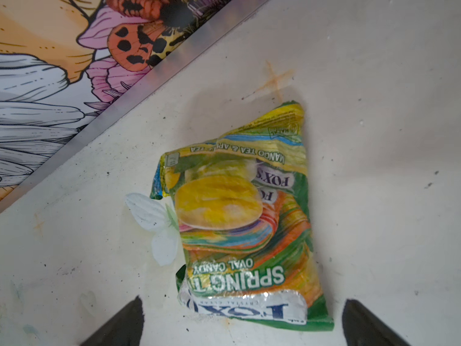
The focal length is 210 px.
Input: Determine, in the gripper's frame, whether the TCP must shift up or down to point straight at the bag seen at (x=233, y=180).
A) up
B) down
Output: A
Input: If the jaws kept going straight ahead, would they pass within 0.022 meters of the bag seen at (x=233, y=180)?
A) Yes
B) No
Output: B
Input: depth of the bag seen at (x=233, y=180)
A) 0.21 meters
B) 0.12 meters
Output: B
